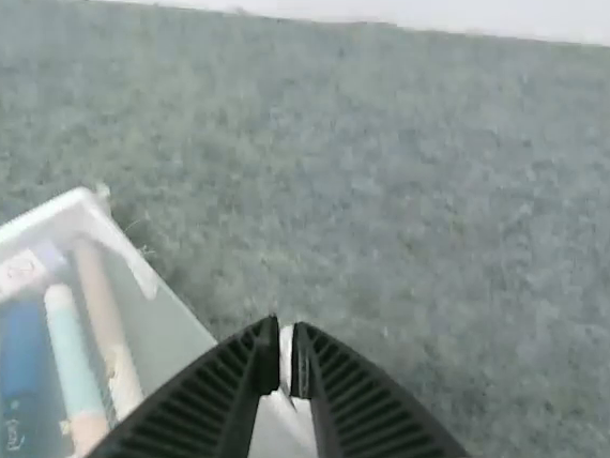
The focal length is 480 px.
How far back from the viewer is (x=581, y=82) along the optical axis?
14.78 inches

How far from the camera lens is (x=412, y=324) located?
0.719ft

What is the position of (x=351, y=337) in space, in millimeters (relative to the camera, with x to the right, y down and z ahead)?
(20, 48, 211)

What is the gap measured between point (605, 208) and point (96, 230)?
0.283 m

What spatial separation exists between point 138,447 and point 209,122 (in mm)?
248

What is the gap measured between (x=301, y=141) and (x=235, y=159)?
0.044 metres

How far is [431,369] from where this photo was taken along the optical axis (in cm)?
20.4

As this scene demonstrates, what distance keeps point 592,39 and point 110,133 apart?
41.1 cm

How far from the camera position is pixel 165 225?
0.242 meters

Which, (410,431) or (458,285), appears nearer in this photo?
(410,431)

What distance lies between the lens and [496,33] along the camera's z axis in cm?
42.3

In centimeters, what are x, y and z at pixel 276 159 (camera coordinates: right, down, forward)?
(-1.7, -4.1, 28.9)

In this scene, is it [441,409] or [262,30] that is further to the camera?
[262,30]

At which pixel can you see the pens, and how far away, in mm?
[66,318], 204 mm

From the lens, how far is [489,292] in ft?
0.774

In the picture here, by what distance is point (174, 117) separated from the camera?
307mm

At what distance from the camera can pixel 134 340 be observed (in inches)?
7.89

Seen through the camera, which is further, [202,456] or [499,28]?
[499,28]
